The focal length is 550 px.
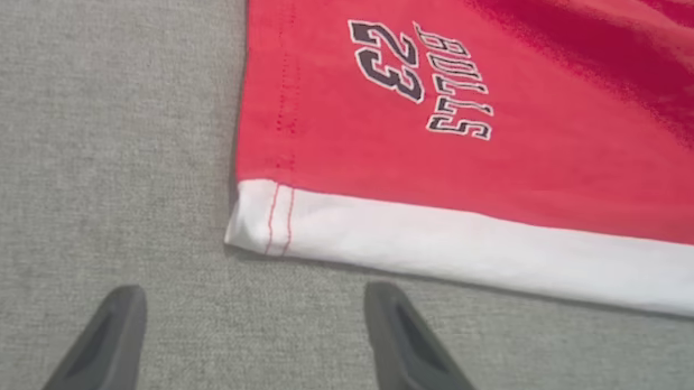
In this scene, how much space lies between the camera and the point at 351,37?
0.213m

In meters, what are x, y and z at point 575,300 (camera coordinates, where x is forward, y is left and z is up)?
(0.188, -0.074, -0.035)

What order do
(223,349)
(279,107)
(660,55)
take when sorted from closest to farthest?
(223,349) < (279,107) < (660,55)

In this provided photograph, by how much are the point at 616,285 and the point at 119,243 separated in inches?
6.22

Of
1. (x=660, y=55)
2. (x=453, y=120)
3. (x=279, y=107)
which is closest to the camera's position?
(x=279, y=107)

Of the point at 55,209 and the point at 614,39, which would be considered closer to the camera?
the point at 55,209

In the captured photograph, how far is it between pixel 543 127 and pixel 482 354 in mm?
104

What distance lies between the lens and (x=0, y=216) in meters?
0.131

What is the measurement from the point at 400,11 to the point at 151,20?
0.101 metres

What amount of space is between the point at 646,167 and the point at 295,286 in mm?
159

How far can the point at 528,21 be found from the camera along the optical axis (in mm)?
269

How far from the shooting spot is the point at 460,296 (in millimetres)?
171

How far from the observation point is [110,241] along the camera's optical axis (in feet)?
0.455

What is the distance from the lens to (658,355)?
189mm

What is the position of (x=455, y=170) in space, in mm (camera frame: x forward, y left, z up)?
(196, -36, 8)

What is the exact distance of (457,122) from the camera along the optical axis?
8.38 inches

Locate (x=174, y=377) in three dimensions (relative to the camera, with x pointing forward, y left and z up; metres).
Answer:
(0.127, 0.042, -0.044)

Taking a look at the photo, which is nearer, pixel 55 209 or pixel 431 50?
pixel 55 209

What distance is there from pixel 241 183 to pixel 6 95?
76 mm

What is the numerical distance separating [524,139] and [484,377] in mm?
97

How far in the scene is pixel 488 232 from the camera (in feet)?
0.600

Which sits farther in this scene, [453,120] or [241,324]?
[453,120]

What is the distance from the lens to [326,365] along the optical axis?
144 millimetres
